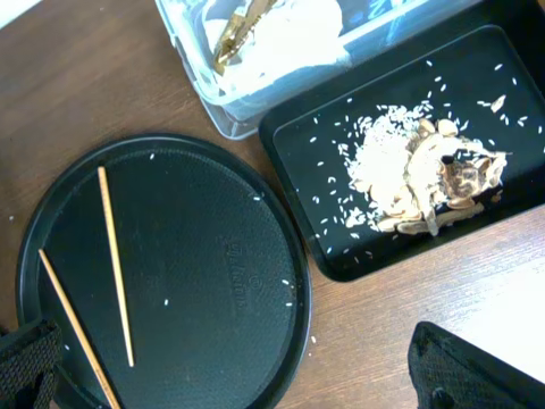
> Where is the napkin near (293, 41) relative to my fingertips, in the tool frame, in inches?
2.3 in to the right / 2.6 in up / 13.3 in forward
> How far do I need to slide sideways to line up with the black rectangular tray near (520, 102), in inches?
10.9 in to the right
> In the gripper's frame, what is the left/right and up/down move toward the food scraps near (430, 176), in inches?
7.6 in to the right / 2.1 in down
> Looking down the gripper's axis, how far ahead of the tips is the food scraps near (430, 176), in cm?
26.7 cm
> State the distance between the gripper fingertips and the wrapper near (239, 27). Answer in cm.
37.3 cm
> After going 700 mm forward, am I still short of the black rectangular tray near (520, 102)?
no
